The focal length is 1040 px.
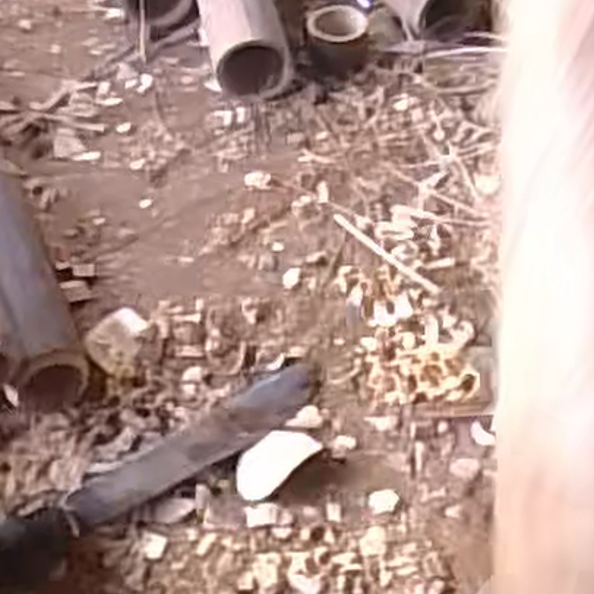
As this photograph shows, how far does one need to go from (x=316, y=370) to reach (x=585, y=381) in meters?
0.593

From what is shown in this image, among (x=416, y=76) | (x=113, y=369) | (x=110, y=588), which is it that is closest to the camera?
(x=110, y=588)

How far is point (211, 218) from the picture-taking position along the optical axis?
92.5cm

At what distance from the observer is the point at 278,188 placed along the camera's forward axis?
94.1cm

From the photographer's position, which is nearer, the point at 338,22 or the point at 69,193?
the point at 69,193

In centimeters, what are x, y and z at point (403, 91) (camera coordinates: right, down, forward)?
(10.8, -20.9, 104.2)

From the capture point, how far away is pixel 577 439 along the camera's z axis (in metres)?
0.207

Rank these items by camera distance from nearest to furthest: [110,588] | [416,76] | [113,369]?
[110,588]
[113,369]
[416,76]

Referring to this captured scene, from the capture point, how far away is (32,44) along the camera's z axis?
3.775 feet

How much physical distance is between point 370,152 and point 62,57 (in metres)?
0.379

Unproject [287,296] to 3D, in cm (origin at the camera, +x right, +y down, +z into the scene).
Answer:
(-0.8, -0.1, 85.0)

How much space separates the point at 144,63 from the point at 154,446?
510mm

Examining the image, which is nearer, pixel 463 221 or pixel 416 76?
pixel 463 221

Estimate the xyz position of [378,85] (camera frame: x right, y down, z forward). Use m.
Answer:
(0.084, -0.218, 1.058)

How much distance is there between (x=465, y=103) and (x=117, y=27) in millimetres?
421

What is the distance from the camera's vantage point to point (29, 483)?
0.745 metres

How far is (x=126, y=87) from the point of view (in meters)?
1.081

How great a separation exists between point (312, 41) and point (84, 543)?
2.046ft

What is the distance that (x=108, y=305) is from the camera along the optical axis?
86.1cm

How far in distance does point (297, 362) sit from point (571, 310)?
58.9 cm

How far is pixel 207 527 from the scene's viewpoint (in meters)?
0.719

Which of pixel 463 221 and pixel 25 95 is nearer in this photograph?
pixel 463 221

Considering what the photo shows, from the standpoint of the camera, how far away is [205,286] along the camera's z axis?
0.861m
